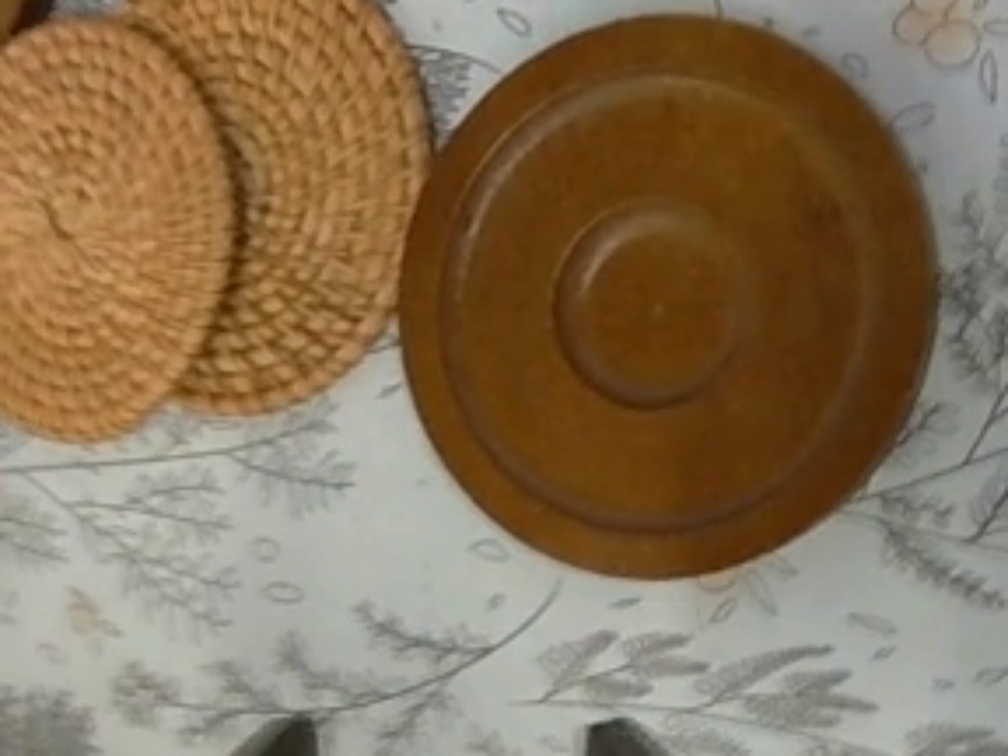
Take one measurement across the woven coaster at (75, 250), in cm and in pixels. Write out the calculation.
True size ≈ 9.8 cm
Opposite edges: (77, 22), (77, 439)
Size in the image = 439 − 22 = 417 px
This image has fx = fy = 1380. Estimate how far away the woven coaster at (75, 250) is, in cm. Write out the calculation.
Distance from the camera = focal length × true size / size in the image = 1380 × 9.8 / 417 = 32.4 cm
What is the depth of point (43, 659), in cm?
36.5
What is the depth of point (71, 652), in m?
0.360
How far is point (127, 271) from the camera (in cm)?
32.1
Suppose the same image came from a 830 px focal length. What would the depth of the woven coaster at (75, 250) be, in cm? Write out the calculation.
Distance from the camera = focal length × true size / size in the image = 830 × 9.8 / 417 = 19.5 cm
